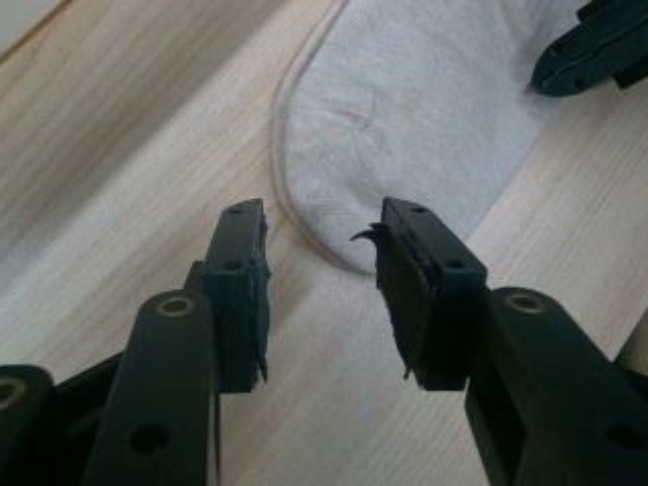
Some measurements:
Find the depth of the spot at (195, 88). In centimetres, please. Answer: 13.0 centimetres
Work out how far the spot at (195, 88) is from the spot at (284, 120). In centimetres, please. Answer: 2.9 centimetres
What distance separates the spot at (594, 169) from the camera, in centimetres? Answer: 16.8 centimetres
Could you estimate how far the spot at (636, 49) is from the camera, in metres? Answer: 0.129 metres
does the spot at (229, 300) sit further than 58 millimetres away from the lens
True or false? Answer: True
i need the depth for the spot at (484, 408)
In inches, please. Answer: 2.9 inches
